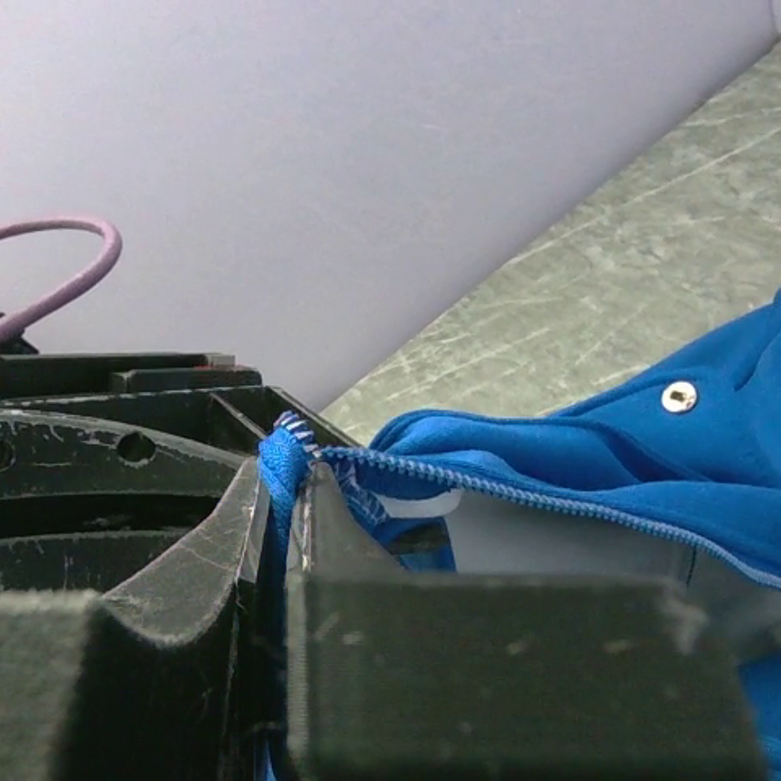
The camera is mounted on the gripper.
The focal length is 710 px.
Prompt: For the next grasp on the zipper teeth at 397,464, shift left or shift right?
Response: right

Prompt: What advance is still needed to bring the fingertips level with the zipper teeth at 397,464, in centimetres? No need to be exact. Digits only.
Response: 2

